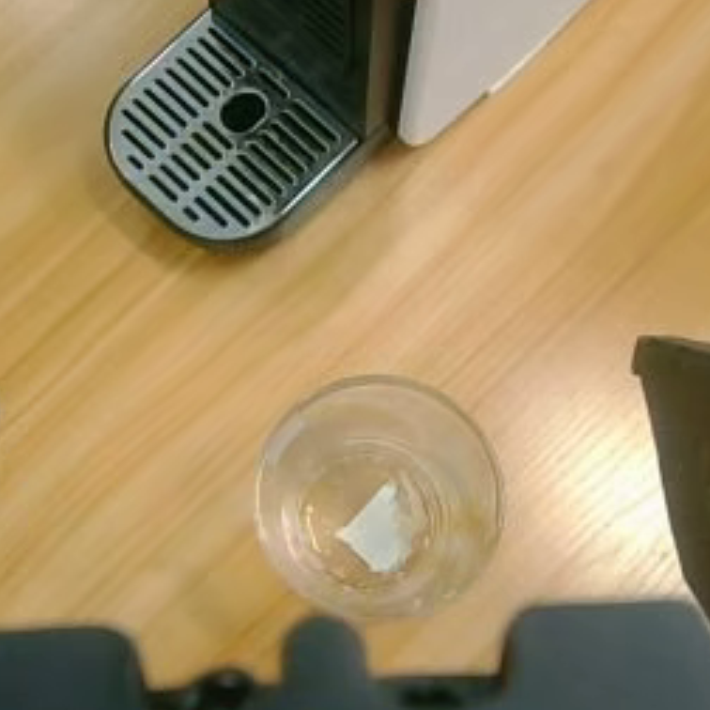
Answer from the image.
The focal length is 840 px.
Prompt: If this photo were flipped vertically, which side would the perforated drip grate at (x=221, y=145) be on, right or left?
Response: left

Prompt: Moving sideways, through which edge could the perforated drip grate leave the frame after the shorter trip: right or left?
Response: left

